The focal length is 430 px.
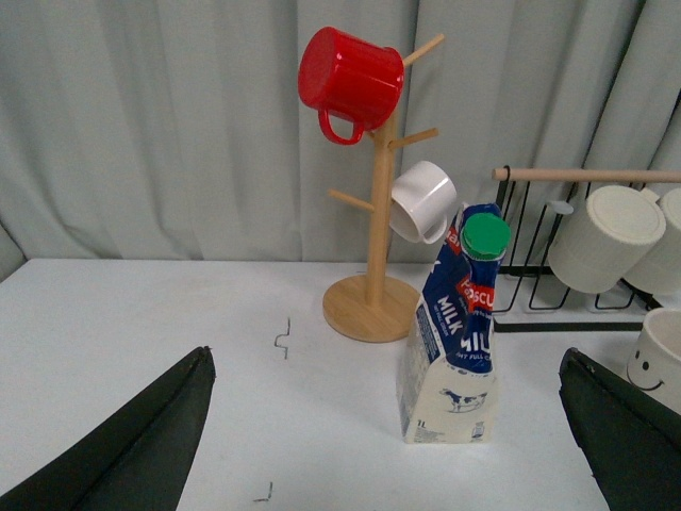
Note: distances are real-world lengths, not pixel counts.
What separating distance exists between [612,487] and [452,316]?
0.842 feet

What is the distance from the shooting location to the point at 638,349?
39.1 cm

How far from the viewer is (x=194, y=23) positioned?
1.420 feet

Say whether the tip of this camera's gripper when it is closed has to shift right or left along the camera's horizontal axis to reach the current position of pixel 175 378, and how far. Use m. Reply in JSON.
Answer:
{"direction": "left", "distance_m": 0.042}

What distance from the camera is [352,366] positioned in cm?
45.8

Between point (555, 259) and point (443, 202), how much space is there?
0.14m

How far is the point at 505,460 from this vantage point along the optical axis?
36.4 centimetres

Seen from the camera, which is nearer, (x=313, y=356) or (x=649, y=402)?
(x=649, y=402)

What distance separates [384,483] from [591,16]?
0.49 metres

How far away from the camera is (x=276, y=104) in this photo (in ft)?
1.62

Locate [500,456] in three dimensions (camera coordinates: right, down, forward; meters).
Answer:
(0.139, 0.169, 0.367)

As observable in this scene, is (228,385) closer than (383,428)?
No

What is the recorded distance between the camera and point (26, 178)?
0.54 metres

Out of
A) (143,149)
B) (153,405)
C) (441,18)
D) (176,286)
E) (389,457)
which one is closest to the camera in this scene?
(153,405)

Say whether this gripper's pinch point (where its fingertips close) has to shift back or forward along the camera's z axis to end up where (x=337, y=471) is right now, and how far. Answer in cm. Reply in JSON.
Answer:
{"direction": "forward", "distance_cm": 25.2}

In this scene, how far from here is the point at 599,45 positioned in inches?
17.48

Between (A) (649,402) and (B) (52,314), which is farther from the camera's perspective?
(B) (52,314)

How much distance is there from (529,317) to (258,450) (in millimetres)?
356

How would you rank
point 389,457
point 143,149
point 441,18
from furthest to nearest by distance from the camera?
point 143,149
point 441,18
point 389,457

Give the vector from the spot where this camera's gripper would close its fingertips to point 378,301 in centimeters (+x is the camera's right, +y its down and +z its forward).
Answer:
(3.8, 2.8, 42.1)

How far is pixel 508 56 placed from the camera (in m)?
0.46

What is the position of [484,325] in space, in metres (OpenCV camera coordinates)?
(0.100, 0.044, 0.294)

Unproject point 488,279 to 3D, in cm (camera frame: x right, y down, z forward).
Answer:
(10.0, 1.2, 28.5)

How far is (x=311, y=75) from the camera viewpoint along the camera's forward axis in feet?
1.21

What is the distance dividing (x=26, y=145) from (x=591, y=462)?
644 mm

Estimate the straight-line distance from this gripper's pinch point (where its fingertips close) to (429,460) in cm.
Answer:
30.8

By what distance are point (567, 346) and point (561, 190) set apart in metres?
0.20
